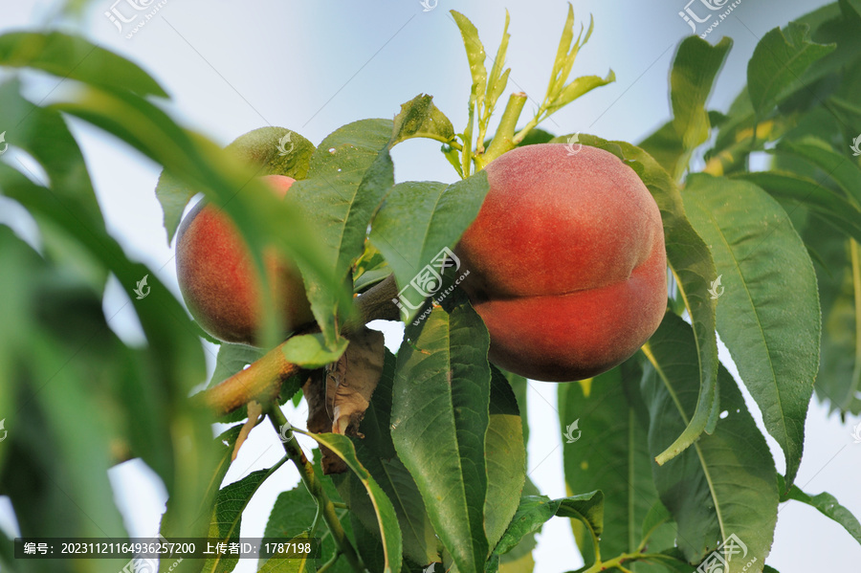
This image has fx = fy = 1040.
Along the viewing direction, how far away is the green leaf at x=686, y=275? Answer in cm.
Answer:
36.6 centimeters
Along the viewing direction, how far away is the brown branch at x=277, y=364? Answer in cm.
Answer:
29.8 centimeters
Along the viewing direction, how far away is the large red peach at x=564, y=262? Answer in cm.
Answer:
31.2 centimeters
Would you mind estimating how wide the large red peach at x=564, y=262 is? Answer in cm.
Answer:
7.3 centimeters
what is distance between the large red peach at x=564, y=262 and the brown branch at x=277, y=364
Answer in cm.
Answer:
9.0 centimeters
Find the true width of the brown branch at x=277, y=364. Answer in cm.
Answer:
0.9 centimeters
